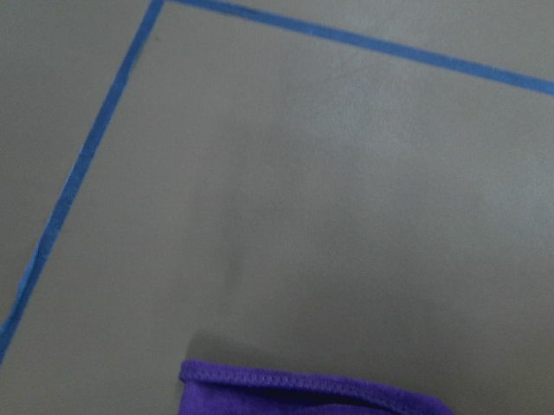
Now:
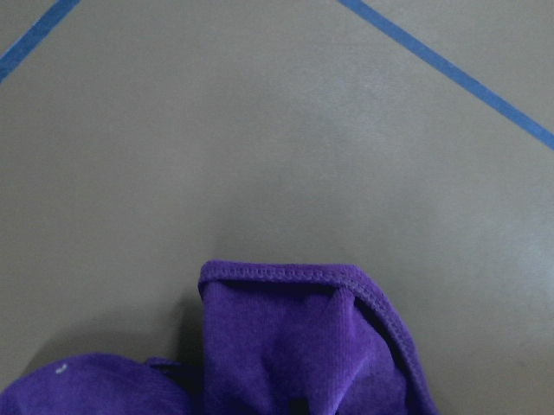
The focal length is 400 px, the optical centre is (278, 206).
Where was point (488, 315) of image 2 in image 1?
out of view
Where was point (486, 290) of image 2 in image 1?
out of view
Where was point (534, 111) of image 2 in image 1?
out of view
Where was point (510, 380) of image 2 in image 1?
out of view
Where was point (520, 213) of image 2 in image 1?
out of view
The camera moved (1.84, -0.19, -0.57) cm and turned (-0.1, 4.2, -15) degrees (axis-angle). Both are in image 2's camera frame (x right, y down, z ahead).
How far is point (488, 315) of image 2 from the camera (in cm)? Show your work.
Match in image 1: out of view, so can't triangulate
Depth by eye ≈ 23.5 cm
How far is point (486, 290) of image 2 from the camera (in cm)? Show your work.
Match in image 1: out of view, so can't triangulate
Depth by eye ≈ 23.7 cm
